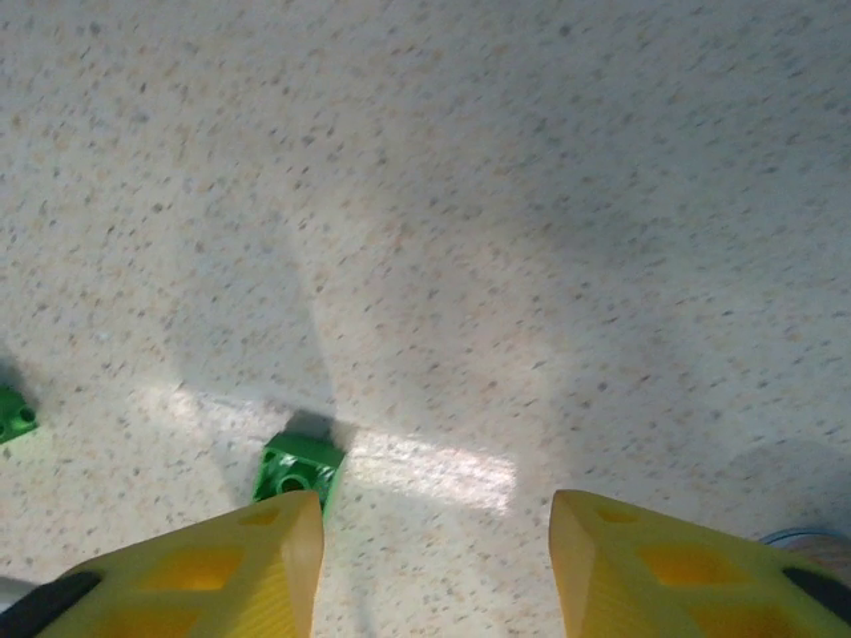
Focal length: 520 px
<question>Given the gripper's current pointing direction, how far ahead of the fingertips is the small green studded plastic brick located at (297, 461)?
A: 10 cm B: 19 cm</question>
<answer>A</answer>
<question>left or right of the gripper, the small green studded plastic brick located at (297, 461)?
A: left B: right</question>
<answer>A</answer>
<question>Determine whether the small green plastic lego located at (16, 415) is within 33 cm of the end-effector fingertips.
A: Yes B: No</question>
<answer>A</answer>
